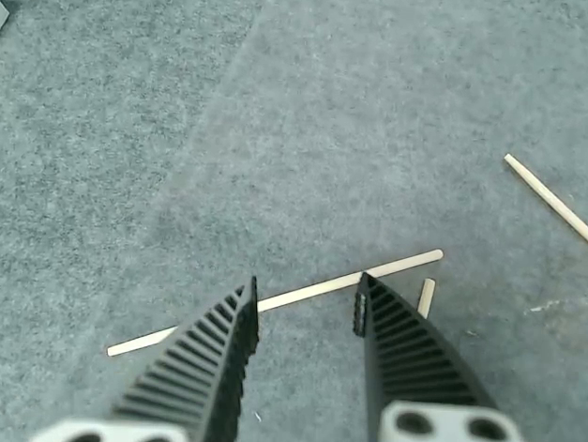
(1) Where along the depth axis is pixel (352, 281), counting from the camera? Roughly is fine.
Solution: 0.24m.
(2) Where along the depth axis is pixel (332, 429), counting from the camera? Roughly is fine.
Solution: 0.22m.
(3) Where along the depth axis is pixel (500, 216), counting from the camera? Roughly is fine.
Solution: 0.26m.
